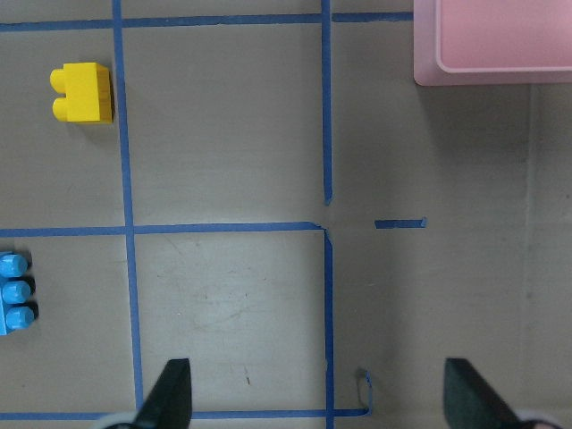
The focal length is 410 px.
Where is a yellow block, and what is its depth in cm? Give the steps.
Pixel: (83, 92)
Opposite edges: (80, 63), (83, 123)
Size in the image = √((83 - 80)² + (123 - 63)²) = 60 px
Real size ≈ 6.5 cm
Depth = focal length × real size / size in the image = 410 × 6.5 / 60 = 44.4 cm
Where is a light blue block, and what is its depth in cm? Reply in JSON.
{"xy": [16, 290], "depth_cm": 48.4}
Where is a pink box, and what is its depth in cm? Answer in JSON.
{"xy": [492, 46], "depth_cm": 47.3}
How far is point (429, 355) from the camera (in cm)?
51.5
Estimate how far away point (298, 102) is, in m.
0.485
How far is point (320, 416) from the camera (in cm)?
52.3
